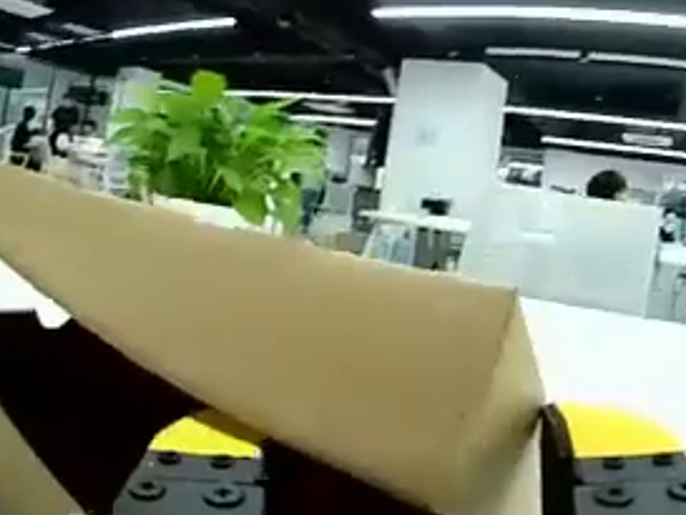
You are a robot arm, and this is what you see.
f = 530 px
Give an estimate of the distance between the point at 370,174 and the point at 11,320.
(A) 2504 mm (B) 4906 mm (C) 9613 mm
(B) 4906 mm
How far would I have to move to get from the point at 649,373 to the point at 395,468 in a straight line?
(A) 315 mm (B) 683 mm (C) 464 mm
(B) 683 mm
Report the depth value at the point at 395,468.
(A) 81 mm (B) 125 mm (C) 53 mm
(A) 81 mm
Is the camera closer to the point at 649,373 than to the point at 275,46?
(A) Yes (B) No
(A) Yes
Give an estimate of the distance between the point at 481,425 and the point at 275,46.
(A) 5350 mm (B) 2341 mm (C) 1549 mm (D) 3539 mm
(A) 5350 mm
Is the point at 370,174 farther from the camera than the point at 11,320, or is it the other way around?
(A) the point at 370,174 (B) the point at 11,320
(A) the point at 370,174
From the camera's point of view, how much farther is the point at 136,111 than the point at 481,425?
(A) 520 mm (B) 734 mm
(B) 734 mm
